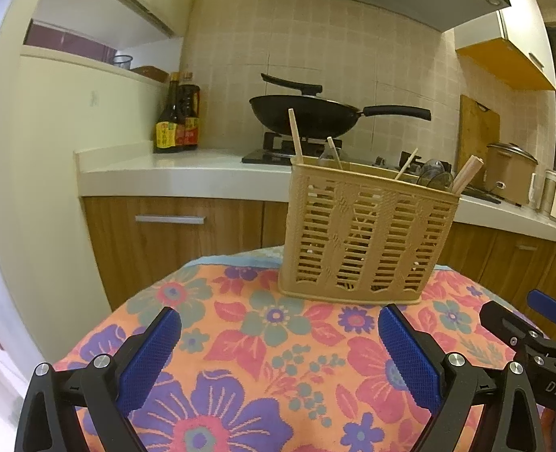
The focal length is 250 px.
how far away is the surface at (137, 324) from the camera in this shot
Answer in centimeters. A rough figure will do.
Maybe 20 cm.

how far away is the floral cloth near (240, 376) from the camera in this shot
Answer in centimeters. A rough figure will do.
Maybe 16 cm.

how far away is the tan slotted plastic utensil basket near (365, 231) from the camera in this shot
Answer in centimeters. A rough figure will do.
Maybe 23 cm.

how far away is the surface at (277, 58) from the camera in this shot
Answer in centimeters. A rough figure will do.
Maybe 82 cm.

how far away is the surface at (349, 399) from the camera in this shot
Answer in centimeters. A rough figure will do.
Maybe 15 cm.

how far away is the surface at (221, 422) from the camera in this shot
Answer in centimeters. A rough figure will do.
Maybe 12 cm.

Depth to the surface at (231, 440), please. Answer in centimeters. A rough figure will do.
Around 11 cm.

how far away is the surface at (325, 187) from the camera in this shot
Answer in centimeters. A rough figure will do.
Estimated at 22 cm.

